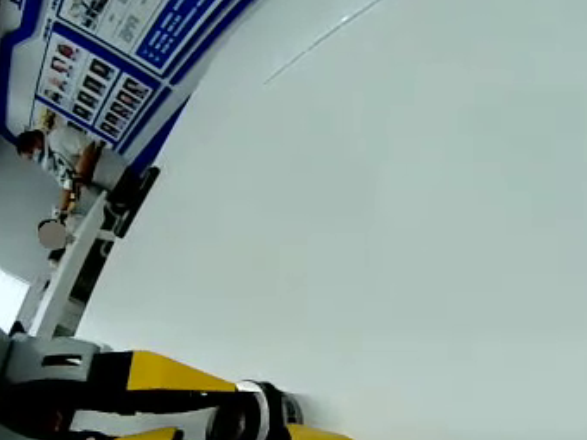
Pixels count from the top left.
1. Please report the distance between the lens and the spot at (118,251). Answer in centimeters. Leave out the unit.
60.4
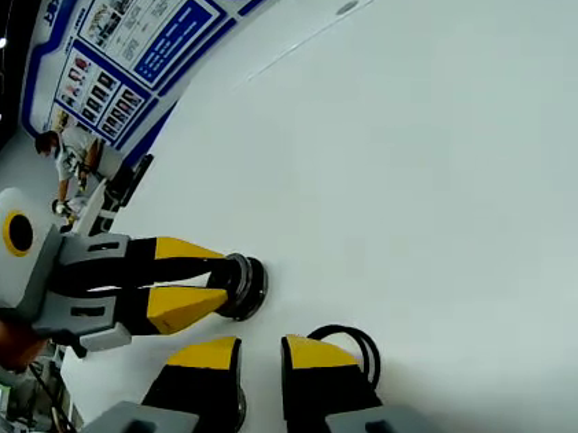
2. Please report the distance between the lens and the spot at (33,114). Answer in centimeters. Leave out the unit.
269.5
